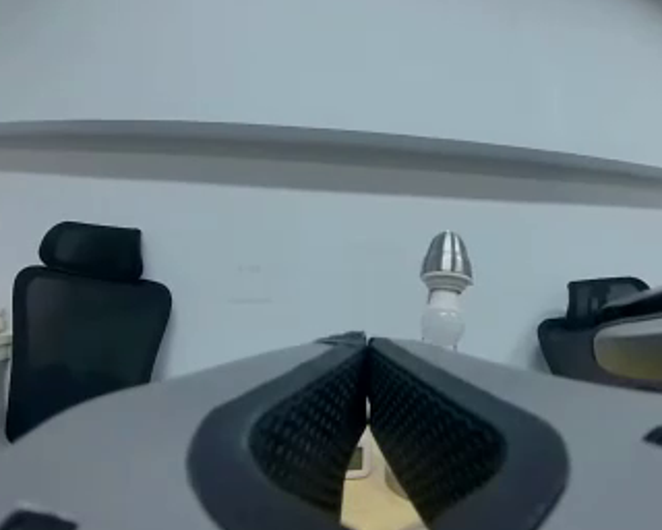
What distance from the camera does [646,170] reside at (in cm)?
94.2

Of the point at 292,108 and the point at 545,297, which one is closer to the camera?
the point at 292,108

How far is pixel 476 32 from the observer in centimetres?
86.9

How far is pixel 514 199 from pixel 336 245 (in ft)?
2.207

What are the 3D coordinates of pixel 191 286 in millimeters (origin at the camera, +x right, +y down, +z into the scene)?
(-436, 78, 968)

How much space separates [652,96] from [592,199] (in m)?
0.726

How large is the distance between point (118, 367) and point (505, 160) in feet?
4.630

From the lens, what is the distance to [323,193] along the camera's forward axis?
0.985 metres

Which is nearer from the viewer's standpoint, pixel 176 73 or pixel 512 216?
pixel 176 73

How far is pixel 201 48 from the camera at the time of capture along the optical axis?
0.825 m

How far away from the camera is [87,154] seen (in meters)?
0.956

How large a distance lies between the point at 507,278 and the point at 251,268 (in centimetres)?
86.0

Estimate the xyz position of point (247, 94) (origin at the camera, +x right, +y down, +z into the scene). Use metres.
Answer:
(-0.263, -0.498, 0.831)

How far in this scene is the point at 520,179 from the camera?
39.75 inches

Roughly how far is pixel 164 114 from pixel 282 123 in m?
0.369

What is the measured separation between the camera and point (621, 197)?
3.374ft

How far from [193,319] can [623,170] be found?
5.786 ft

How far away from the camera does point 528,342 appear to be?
3.285ft

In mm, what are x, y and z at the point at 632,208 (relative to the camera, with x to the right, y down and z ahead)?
(1353, -185, 1029)

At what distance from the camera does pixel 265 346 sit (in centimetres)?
97.3

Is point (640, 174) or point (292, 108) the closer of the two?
point (292, 108)
